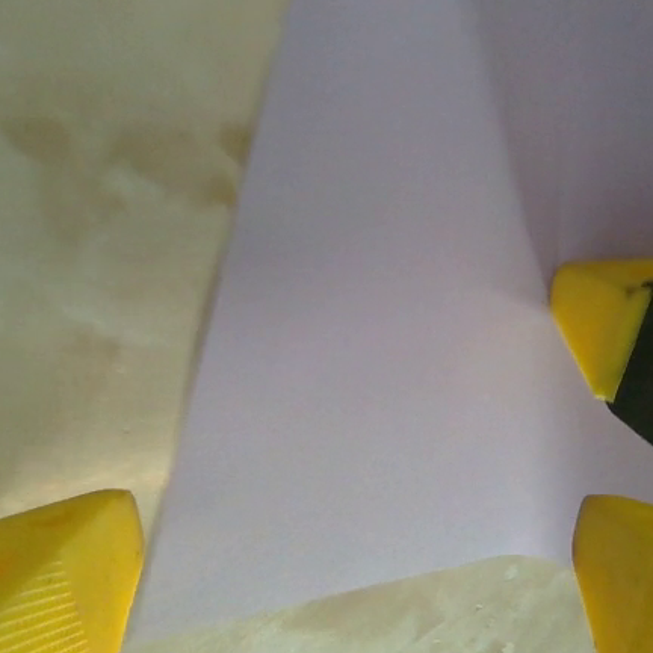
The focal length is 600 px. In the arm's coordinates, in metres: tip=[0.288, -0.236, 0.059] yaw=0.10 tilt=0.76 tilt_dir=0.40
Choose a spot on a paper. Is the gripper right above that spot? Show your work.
Paper: at (495, 111)
Going straight down, the gripper lands at: (214, 426)
Gap right in the image ≈ 0.087 m
Gap up in the image ≈ 0.068 m
Image right, in the arm's axes = (cos(yaw), sin(yaw)) = (cos(0.10), sin(0.10)) = (0.995, 0.100)
Image up, in the arm's axes = (-sin(yaw), cos(yaw)) = (-0.100, 0.995)
Move = gap right * image right + gap up * image up = 0.087 * (0.995, 0.100) + 0.068 * (-0.100, 0.995) = (0.080, 0.076) m
Target = tip + move = (0.288, -0.236) + (0.080, 0.076) = (0.368, -0.160) m
Distance to move = sqrt(0.080^2 + 0.076^2) = 0.110 m
Lined up (within 0.02 m)? 0.110 >= 0.02, so no
